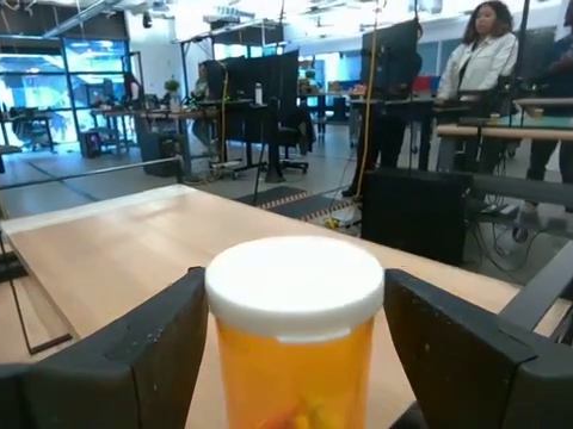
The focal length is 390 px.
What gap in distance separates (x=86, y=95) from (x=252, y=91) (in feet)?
7.894

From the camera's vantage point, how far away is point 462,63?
2.625 metres

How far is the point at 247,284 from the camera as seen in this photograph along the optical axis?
92mm

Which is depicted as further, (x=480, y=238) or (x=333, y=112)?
(x=333, y=112)

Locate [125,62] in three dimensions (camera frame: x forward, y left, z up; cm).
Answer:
(501.3, 213.1, 201.9)

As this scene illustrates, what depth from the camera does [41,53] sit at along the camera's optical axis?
4787 millimetres

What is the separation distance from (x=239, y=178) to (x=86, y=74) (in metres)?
2.555

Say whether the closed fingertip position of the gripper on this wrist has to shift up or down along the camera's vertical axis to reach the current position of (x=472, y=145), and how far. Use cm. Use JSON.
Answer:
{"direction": "up", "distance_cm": 41.6}

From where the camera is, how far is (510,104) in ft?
7.638

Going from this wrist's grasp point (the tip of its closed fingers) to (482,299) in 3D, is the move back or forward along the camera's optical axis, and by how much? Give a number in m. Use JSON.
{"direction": "forward", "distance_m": 0.104}

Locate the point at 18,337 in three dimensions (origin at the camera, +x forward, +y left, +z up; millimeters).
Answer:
(421, 305, -141)

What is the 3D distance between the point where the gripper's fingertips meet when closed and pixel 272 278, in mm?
17

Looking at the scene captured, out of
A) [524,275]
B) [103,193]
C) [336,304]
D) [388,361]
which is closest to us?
[336,304]

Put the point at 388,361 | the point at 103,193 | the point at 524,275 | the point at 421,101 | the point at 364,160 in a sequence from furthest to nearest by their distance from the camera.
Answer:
1. the point at 103,193
2. the point at 421,101
3. the point at 364,160
4. the point at 524,275
5. the point at 388,361

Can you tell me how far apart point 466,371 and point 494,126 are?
2.400 meters

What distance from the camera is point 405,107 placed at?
9.012ft

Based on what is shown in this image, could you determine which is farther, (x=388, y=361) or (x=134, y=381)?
(x=388, y=361)

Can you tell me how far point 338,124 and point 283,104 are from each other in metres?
1.641

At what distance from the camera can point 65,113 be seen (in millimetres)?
5038

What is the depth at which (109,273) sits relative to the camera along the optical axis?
0.250 meters

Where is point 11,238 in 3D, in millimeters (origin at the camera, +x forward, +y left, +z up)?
(311, 231, -21)

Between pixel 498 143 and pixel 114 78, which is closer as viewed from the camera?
pixel 498 143

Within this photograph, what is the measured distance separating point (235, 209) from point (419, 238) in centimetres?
210.0

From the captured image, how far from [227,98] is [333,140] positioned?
6.195ft

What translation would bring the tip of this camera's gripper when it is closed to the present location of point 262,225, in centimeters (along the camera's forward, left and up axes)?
(22.1, 2.6, 0.9)

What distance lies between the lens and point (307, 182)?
4.351 metres

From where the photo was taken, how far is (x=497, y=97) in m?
2.389
